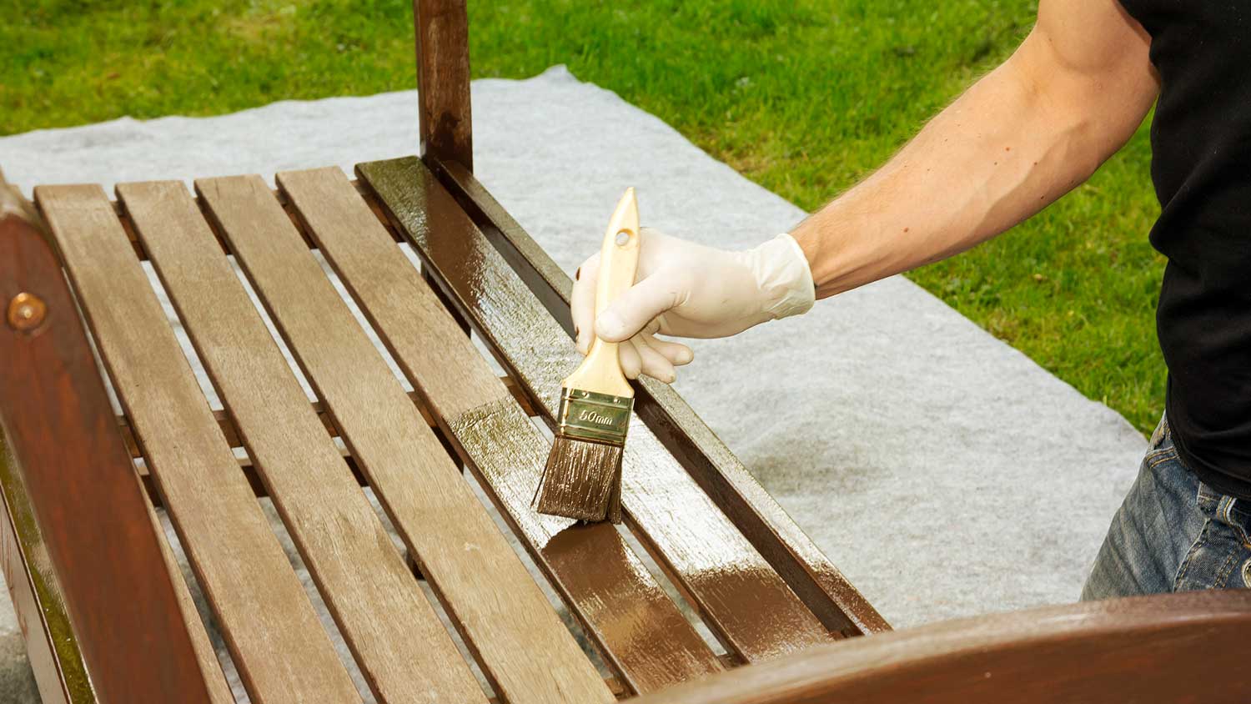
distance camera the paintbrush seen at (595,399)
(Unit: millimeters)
It's 1393 millimeters away.
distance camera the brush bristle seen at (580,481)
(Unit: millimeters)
It's 1400 millimeters away.
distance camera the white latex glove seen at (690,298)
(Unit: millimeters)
It's 1496 millimeters away.
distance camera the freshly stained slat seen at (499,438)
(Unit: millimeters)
It's 1547 millimeters away.
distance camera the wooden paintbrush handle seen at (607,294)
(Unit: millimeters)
It's 1422 millimeters away.
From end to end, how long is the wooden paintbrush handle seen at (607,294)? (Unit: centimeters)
I make the wooden paintbrush handle seen at (607,294) about 15.0 centimeters.
